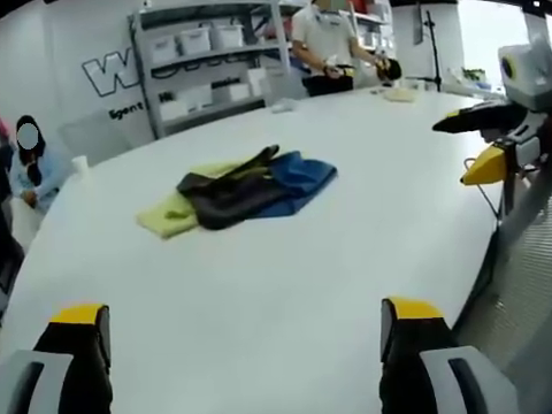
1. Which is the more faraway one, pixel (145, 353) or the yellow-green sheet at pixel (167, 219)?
yellow-green sheet at pixel (167, 219)
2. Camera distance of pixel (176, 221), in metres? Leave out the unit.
0.364
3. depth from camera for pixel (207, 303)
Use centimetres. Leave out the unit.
23.5
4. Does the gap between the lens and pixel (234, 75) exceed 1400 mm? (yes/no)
yes
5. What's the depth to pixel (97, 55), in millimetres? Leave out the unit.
1665
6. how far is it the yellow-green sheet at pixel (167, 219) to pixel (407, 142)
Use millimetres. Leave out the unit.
592
